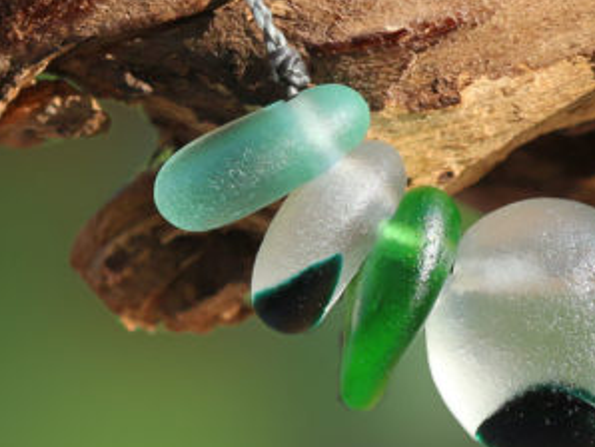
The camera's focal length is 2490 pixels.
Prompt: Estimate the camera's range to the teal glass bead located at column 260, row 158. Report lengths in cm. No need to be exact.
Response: 20

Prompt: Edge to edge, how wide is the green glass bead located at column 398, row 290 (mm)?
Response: 6

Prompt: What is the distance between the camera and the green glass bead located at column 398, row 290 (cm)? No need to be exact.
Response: 20

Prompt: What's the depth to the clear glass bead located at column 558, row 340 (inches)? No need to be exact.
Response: 8

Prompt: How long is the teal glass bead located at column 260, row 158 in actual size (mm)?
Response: 19

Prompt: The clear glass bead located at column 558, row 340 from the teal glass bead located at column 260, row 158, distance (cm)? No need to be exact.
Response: 3

